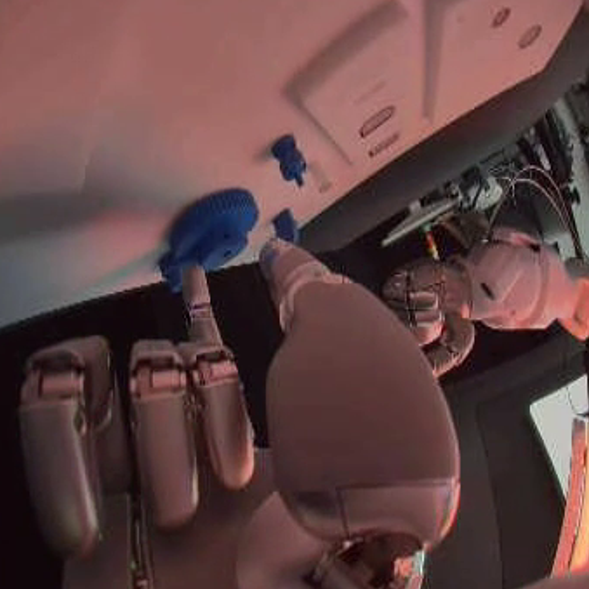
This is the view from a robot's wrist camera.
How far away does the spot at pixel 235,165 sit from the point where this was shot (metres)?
0.109m
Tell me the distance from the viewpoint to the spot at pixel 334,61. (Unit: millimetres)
73mm
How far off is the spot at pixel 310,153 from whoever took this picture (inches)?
5.4in
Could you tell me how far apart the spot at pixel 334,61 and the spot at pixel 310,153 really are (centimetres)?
6.4cm
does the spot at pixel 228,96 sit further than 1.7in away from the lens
yes
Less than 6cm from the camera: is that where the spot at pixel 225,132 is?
no
